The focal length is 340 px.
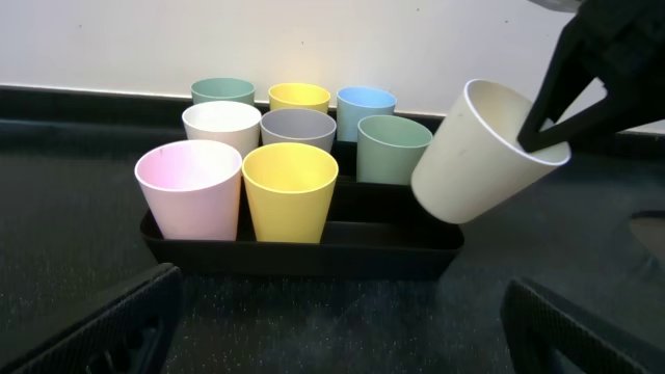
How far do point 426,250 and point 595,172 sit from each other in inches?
16.67

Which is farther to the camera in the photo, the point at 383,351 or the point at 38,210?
the point at 38,210

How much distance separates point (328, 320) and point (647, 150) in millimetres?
620

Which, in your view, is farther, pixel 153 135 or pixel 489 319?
pixel 153 135

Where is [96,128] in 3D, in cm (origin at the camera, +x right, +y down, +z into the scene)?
(-32.2, -8.4, 47.0)

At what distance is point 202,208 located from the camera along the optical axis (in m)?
0.236

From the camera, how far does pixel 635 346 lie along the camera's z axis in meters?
0.061

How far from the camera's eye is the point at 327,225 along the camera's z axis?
344 millimetres

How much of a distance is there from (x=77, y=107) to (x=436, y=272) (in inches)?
19.97

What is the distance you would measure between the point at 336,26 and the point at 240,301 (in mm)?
352

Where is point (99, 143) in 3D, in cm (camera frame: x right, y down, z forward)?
(-29.9, -5.8, 44.2)

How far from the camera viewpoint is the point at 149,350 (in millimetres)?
85

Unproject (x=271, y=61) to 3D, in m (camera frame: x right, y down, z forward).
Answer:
(-0.072, -0.170, 0.452)

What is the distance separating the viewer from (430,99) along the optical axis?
49.2 centimetres

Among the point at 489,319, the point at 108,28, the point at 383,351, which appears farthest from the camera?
the point at 108,28

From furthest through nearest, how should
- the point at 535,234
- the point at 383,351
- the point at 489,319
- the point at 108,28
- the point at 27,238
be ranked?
the point at 108,28 → the point at 535,234 → the point at 27,238 → the point at 489,319 → the point at 383,351

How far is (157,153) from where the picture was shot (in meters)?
0.260

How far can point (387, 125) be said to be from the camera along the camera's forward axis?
37.0 cm

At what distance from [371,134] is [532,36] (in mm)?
287

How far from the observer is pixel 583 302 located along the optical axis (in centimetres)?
29.3

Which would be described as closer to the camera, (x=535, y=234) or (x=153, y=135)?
(x=535, y=234)

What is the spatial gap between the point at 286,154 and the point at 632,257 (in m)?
0.377

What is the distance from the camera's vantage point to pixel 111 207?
343 millimetres
